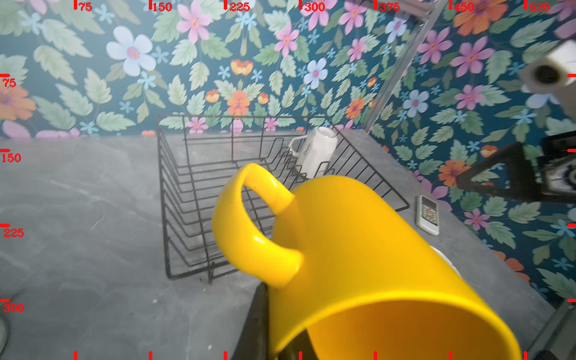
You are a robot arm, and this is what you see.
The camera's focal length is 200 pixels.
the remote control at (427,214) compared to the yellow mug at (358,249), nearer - The yellow mug
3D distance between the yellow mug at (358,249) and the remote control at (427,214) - 0.642 metres
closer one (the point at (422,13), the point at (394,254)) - The point at (394,254)
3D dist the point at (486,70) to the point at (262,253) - 0.839 metres
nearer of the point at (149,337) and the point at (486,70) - The point at (149,337)
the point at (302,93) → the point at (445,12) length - 0.492 metres
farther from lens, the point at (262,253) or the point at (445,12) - The point at (445,12)
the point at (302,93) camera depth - 0.687 metres
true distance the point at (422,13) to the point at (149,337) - 0.998 metres
